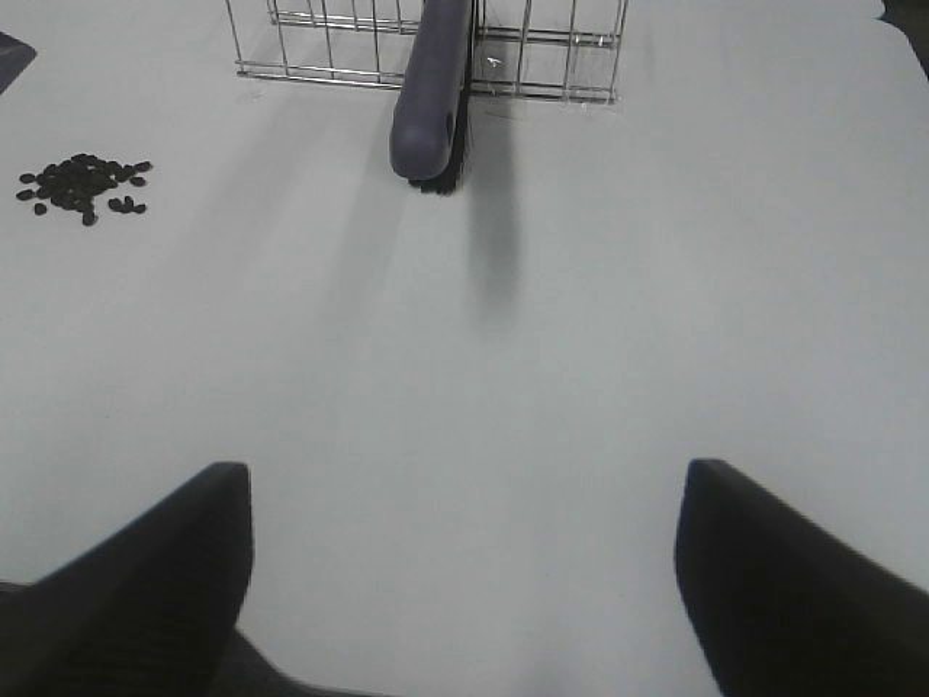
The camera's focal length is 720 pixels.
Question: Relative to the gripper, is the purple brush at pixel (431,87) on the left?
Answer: Yes.

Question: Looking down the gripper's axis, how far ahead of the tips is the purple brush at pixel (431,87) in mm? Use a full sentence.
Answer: Counting only the direction the gripper points, the purple brush at pixel (431,87) is ahead of the jaw tips by 263 millimetres.

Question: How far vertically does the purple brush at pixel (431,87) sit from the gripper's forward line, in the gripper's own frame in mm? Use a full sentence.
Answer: In the gripper's own frame, the purple brush at pixel (431,87)'s up/down displacement from the approach line is 53 millimetres up.

